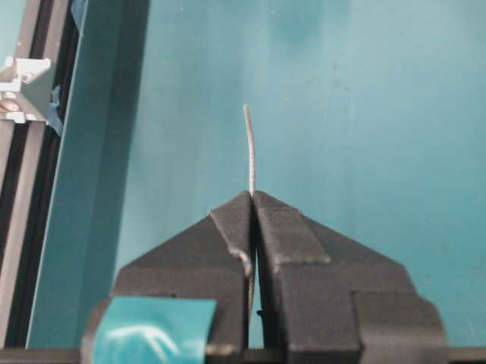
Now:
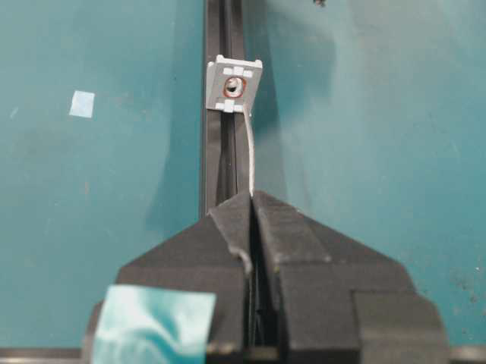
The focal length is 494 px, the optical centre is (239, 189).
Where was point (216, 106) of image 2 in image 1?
[6, 117]
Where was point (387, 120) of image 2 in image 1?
[273, 77]
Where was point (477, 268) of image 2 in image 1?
hidden
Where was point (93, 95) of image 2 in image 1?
out of view
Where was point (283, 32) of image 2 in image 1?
out of view
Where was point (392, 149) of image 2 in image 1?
[267, 117]
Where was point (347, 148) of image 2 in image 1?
[210, 120]
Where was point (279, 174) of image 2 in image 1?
[123, 159]
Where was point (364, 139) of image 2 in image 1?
[236, 106]
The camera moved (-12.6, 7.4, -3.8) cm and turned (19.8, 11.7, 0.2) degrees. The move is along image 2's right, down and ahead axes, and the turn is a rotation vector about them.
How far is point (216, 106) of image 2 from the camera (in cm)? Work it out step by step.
Same point in image 1: (6, 117)
Lens distortion: small
Corrected for the turn = (6, 117) rotated by (-19.8, -11.7, -0.2) degrees = (-137, 293)
Shift in x = -137 − 216 = -353 px
Pixels from centre = -137 − 239 = -376 px
Depth = (focal length × move right − pixels from centre × move ahead) ÷ shift = (494 × (-12.6) − (-376) × (-3.8)) ÷ (-353) = (-6224.4 − 1428.8) ÷ (-353) = -7653.2 ÷ (-353) = 21.7 cm
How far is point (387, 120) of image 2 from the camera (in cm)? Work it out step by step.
Same point in image 1: (273, 77)
Lens distortion: small
Corrected for the turn = (273, 77) rotated by (-19.8, -11.7, -0.2) degrees = (171, 250)
Shift in x = 171 − 387 = -216 px
Pixels from centre = 171 − 239 = -68 px
Depth = (focal length × move right − pixels from centre × move ahead) ÷ shift = (494 × (-12.6) − (-68) × (-3.8)) ÷ (-216) = (-6224.4 − 258.4) ÷ (-216) = -6482.8 ÷ (-216) = 30.0 cm
